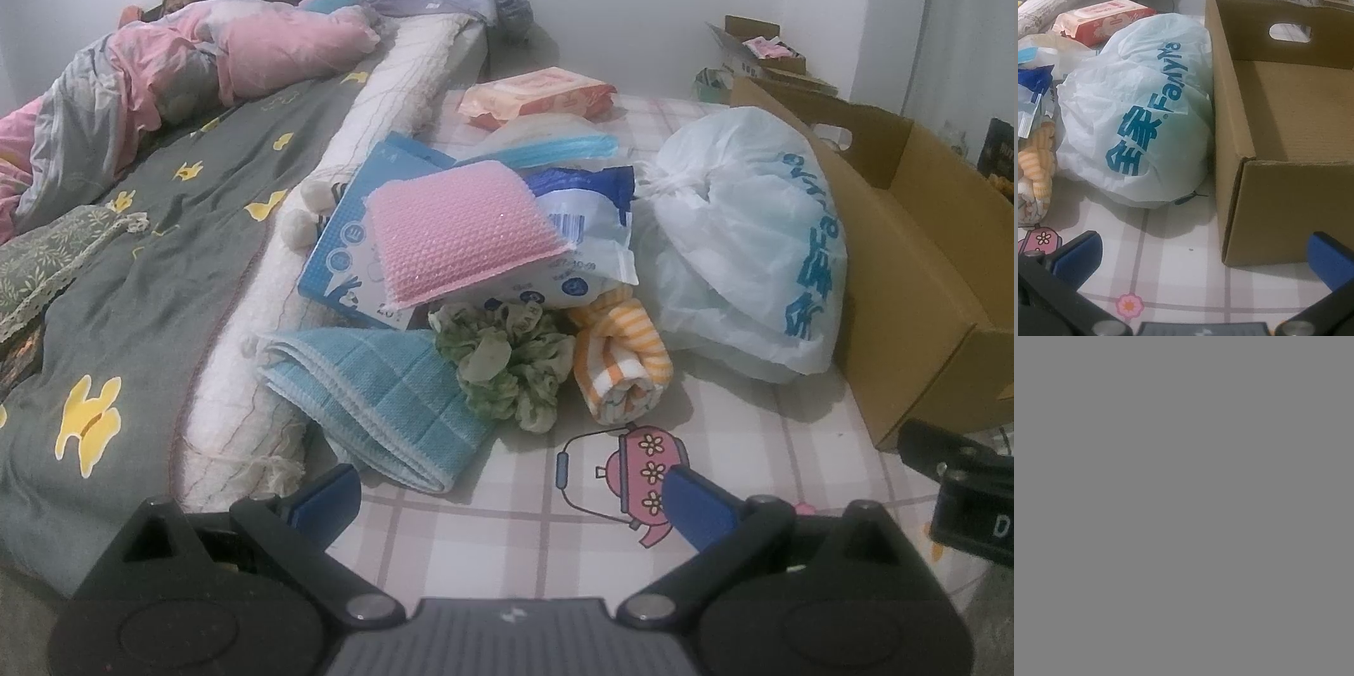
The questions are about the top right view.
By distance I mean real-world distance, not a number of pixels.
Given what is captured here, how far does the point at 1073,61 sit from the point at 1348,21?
44.5cm

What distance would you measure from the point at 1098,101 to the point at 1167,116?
0.185ft

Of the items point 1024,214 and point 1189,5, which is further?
point 1189,5

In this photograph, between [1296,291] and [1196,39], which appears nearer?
[1296,291]

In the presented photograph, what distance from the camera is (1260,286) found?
0.245 metres

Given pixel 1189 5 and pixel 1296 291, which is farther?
pixel 1189 5

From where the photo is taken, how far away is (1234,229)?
8.59 inches

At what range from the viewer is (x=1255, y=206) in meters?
0.199

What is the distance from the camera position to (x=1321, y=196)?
7.53 inches

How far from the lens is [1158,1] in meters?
1.921

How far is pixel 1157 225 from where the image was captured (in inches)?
11.31

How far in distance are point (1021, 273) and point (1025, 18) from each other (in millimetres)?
671

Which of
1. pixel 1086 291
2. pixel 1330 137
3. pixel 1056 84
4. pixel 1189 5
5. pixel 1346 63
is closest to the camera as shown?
pixel 1086 291

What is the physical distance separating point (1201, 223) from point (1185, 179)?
1.79 inches

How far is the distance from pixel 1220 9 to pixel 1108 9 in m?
0.256

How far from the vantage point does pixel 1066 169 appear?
27.9 centimetres

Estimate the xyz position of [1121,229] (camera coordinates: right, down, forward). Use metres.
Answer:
(-0.058, 0.055, 0.284)

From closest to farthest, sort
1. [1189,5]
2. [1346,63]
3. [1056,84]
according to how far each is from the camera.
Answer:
1. [1056,84]
2. [1346,63]
3. [1189,5]

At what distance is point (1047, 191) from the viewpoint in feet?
0.873

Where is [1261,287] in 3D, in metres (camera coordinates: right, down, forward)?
(0.061, 0.098, 0.245)

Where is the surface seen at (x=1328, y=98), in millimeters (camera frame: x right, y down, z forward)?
(217, -106, 449)

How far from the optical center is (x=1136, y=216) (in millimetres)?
294

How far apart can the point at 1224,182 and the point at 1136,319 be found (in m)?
0.124
